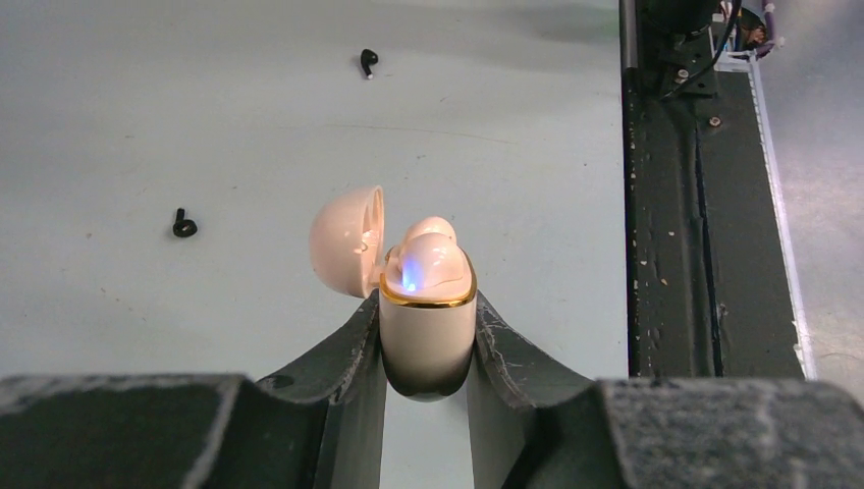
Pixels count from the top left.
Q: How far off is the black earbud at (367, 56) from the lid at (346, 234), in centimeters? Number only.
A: 39.8
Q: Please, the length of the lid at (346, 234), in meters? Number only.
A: 0.023
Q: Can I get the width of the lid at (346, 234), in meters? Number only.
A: 0.016
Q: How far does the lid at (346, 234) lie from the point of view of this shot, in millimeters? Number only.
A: 95
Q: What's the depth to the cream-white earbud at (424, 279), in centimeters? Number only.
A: 9.5
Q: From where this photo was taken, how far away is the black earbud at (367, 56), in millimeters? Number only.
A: 442
